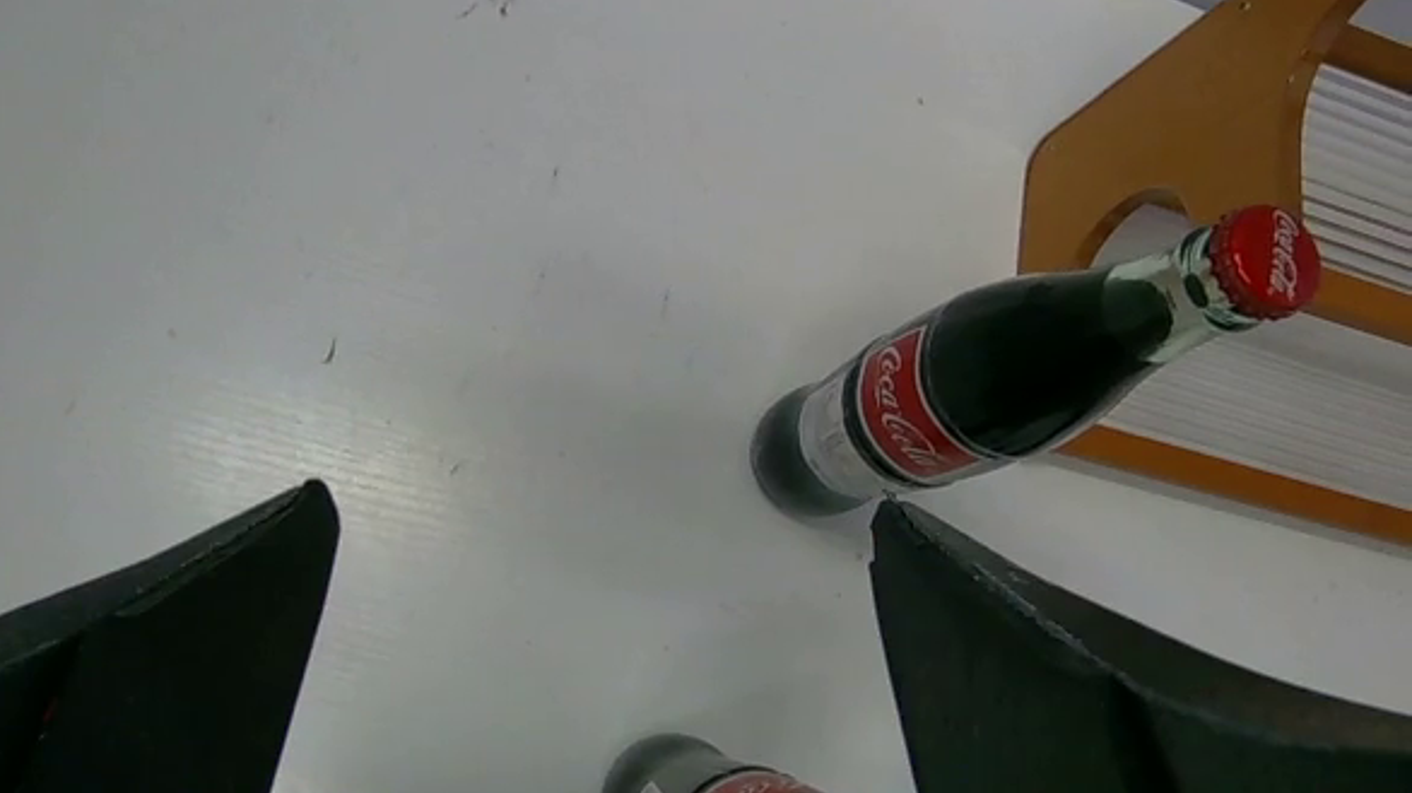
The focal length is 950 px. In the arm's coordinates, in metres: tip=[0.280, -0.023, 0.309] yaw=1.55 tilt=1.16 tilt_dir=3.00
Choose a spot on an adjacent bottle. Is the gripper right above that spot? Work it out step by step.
Adjacent bottle: pixel (996, 374)
Going straight down, the gripper lands at: (458, 608)
Offset right in the picture ≈ 0.147 m
Offset up in the picture ≈ 0.065 m
Picture right, in the arm's axes = (cos(yaw), sin(yaw)) = (cos(1.55), sin(1.55)) = (0.021, 1.000)
Picture up, in the arm's axes = (-sin(yaw), cos(yaw)) = (-1.000, 0.021)
Move = offset right × picture right + offset up × picture up = 0.147 × (0.021, 1.000) + 0.065 × (-1.000, 0.021) = (-0.062, 0.148) m
Target = tip + move = (0.280, -0.023) + (-0.062, 0.148) = (0.218, 0.125) m
Distance to move = √((-0.062)² + 0.148²) = 0.160 m
Lined up (within 0.02 m)? 0.160 ≥ 0.02, so no
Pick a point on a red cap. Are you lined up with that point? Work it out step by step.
Red cap: pixel (1263, 259)
Going straight down, the gripper lands at: (458, 608)
Offset right in the picture ≈ 0.159 m
Offset up in the picture ≈ 0.068 m
Picture right, in the arm's axes = (cos(yaw), sin(yaw)) = (cos(1.55), sin(1.55)) = (0.021, 1.000)
Picture up, in the arm's axes = (-sin(yaw), cos(yaw)) = (-1.000, 0.021)
Move = offset right × picture right + offset up × picture up = 0.159 × (0.021, 1.000) + 0.068 × (-1.000, 0.021) = (-0.065, 0.160) m
Target = tip + move = (0.280, -0.023) + (-0.065, 0.160) = (0.215, 0.137) m
Distance to move = √((-0.065)² + 0.160²) = 0.173 m
Lined up (within 0.02 m)? 0.173 ≥ 0.02, so no
